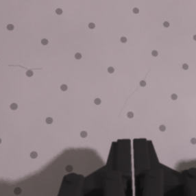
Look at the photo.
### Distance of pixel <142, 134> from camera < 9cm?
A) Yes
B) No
B) No

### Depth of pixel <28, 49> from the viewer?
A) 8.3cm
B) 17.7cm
B) 17.7cm

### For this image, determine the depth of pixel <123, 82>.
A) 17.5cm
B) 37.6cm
A) 17.5cm

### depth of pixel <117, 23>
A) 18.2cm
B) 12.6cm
A) 18.2cm

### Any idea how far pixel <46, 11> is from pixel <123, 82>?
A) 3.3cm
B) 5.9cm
B) 5.9cm

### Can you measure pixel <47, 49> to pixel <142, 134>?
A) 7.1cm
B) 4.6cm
A) 7.1cm

